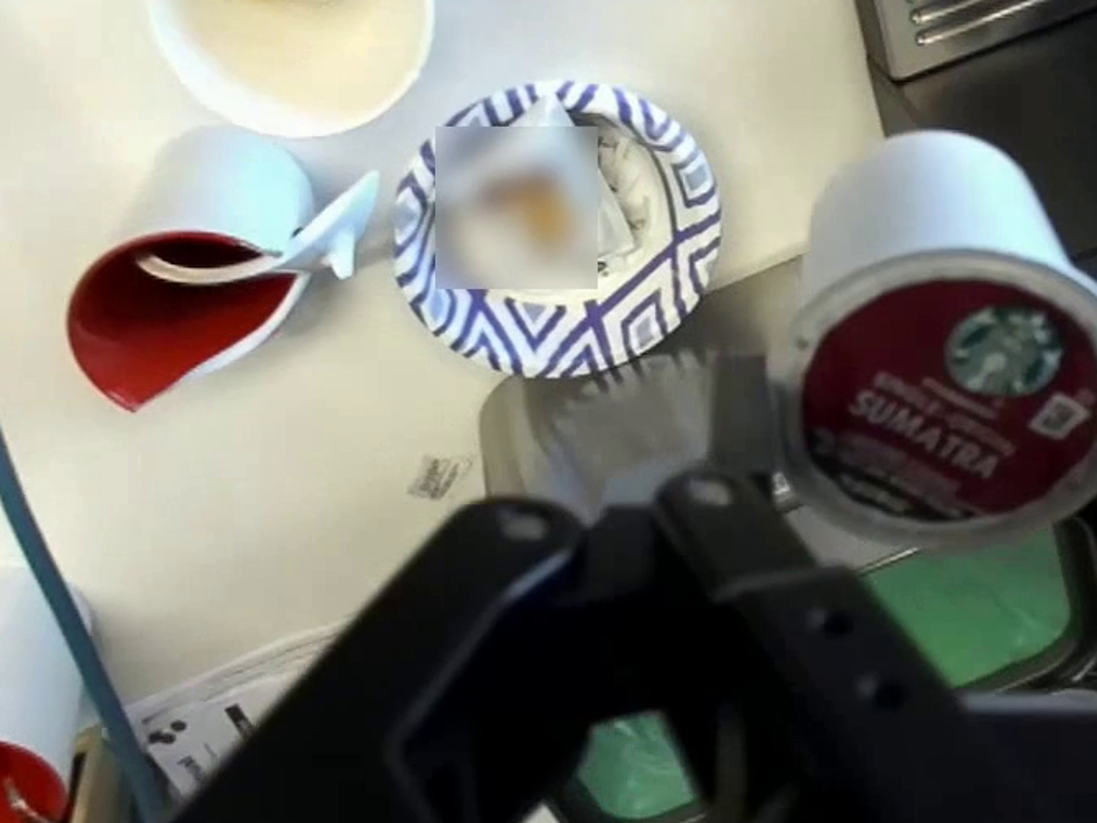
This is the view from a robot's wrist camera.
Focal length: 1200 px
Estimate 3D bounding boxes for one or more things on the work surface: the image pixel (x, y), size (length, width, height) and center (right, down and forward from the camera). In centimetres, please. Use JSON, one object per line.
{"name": "patterned paper bowl", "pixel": [634, 306], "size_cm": [14.7, 14.3, 3.4], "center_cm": [0.5, -8.8, 56.5]}

